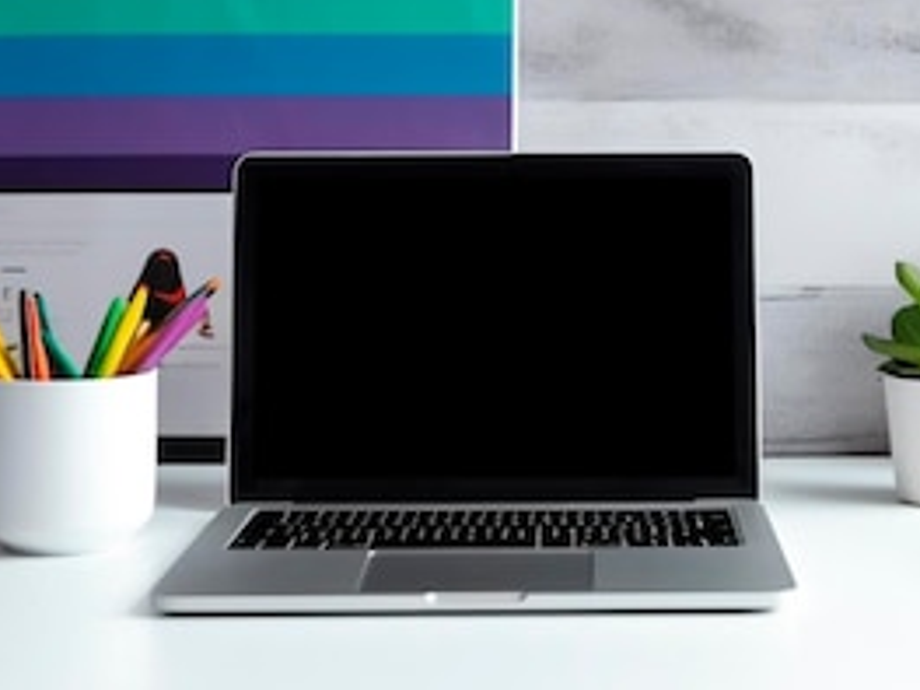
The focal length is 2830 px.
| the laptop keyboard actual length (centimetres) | 28 |
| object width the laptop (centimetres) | 30 |
